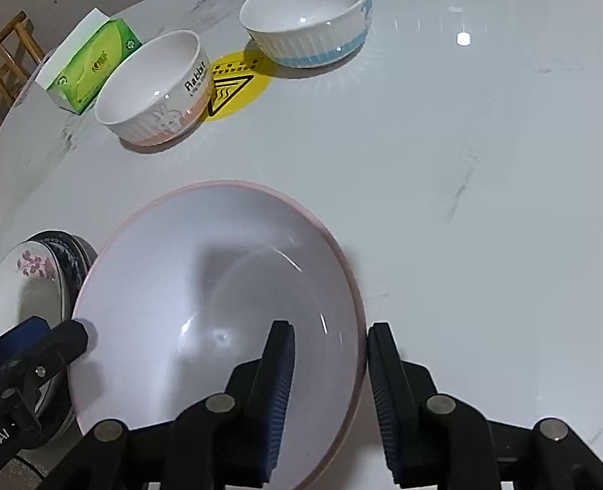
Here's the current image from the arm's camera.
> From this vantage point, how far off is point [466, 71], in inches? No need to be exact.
It's about 10 inches away.
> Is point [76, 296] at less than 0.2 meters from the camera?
Nope.
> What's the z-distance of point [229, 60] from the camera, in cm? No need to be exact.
The camera is 35 centimeters from point [229, 60].
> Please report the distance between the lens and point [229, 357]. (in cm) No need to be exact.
Its depth is about 20 centimeters.
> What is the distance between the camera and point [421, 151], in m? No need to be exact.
Around 0.24 meters.
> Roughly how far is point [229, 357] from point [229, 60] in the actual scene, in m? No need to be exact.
Best guess: 0.30 meters.
